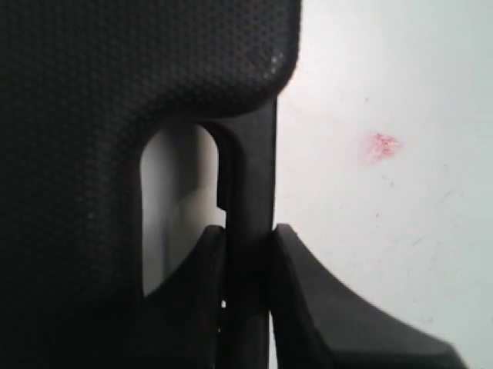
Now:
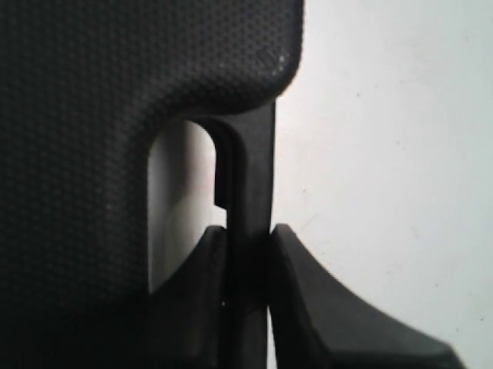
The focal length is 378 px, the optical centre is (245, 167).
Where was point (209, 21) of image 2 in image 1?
moved
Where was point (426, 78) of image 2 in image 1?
out of view
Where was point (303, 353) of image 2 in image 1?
on the gripper
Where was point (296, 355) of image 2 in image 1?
on the gripper
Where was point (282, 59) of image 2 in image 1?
moved
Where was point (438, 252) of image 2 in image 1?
out of view
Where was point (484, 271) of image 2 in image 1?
out of view
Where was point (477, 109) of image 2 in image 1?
out of view
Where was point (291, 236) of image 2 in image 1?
on the gripper
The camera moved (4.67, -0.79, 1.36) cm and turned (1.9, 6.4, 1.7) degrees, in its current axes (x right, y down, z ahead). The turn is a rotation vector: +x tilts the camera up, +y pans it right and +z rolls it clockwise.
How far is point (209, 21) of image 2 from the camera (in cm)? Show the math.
Match in image 1: it moved, so can't triangulate
Depth ≈ 7.6 cm
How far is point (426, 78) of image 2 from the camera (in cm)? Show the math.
Match in image 1: out of view, so can't triangulate
Depth ≈ 19.3 cm
